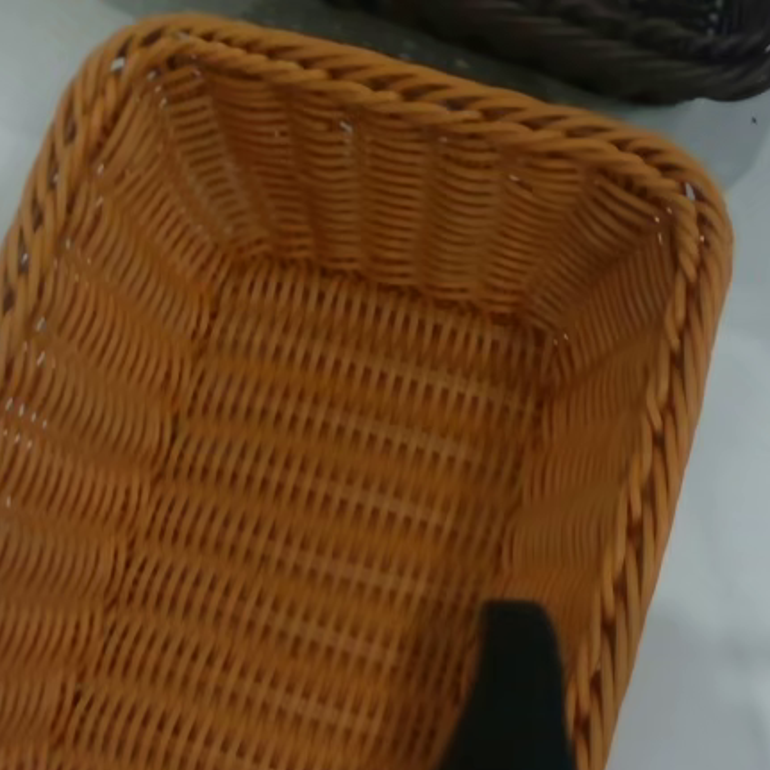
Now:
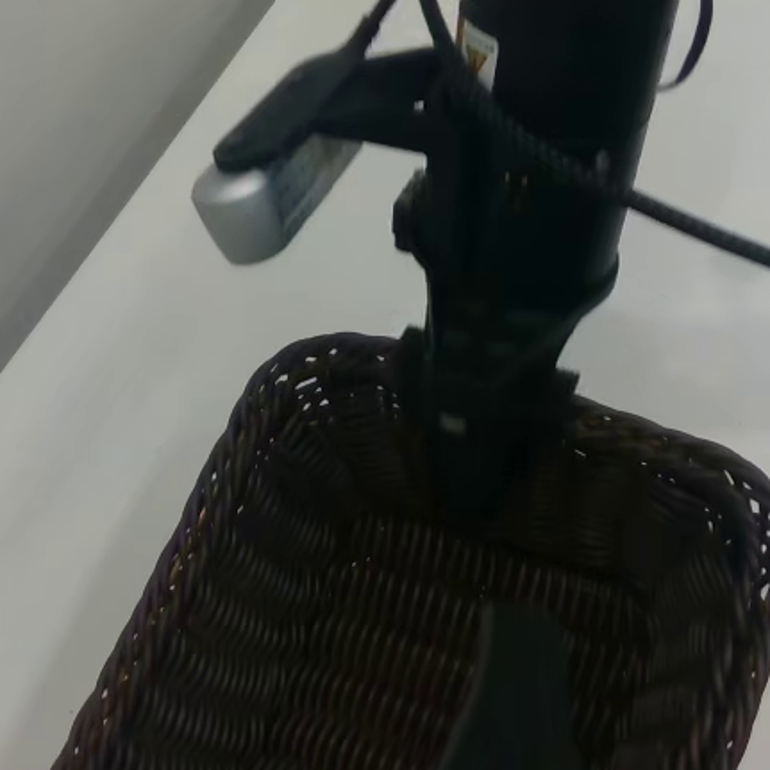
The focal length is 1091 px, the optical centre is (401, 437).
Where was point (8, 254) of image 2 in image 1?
out of view
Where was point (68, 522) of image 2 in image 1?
out of view
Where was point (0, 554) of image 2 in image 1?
out of view
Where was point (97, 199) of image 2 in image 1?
out of view
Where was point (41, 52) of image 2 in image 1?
out of view
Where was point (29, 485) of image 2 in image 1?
out of view
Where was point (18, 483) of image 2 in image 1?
out of view
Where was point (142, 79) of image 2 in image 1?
out of view
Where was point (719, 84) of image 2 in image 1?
out of view
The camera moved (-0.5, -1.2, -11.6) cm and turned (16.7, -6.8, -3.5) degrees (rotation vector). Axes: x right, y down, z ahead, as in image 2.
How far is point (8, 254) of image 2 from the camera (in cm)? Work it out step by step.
In image 1: out of view, so can't triangulate
Depth ≈ 73.0 cm
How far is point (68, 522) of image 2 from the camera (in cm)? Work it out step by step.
In image 1: out of view, so can't triangulate
Depth ≈ 59.4 cm
